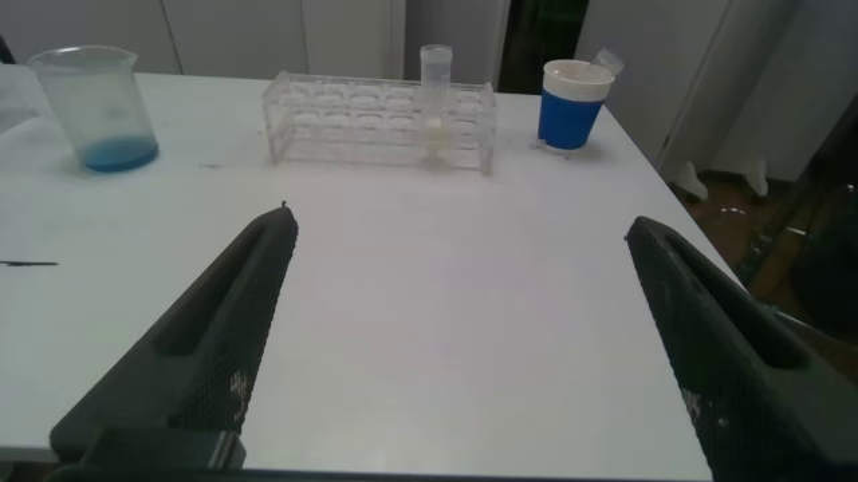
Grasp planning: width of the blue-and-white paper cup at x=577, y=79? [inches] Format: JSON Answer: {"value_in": 2.5}
